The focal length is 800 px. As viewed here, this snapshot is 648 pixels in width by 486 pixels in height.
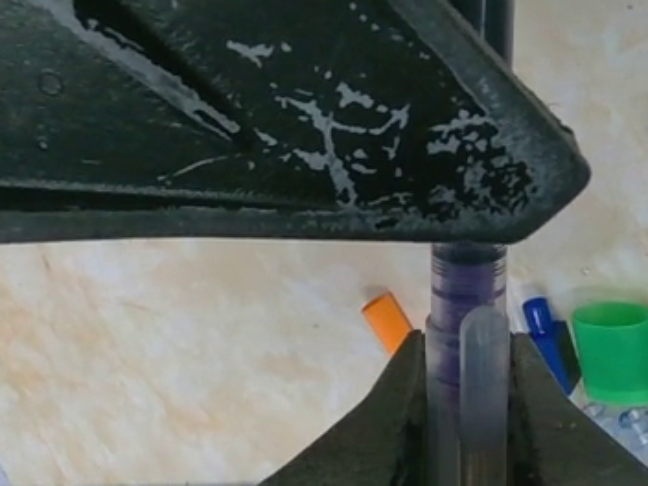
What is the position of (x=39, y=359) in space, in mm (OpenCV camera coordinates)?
(-154, 65, 475)

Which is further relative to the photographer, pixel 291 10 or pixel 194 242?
pixel 194 242

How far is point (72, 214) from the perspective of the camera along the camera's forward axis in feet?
0.271

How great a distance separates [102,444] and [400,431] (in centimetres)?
41.5

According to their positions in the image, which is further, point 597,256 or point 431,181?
point 597,256

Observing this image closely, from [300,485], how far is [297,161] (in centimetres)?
3.2

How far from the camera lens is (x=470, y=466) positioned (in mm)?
100

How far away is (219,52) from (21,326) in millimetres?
430

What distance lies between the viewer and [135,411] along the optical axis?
0.441 m

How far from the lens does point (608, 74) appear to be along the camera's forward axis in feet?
0.717

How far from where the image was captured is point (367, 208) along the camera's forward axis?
82 mm

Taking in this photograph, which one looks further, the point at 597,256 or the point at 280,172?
the point at 597,256

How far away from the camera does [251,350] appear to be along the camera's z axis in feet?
1.195

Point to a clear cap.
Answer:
(483, 455)

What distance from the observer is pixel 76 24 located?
74 mm

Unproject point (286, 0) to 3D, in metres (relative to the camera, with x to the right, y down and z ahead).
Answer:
(-0.003, -0.021, 0.073)

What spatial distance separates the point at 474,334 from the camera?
0.096 m

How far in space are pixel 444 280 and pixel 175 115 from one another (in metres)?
0.038
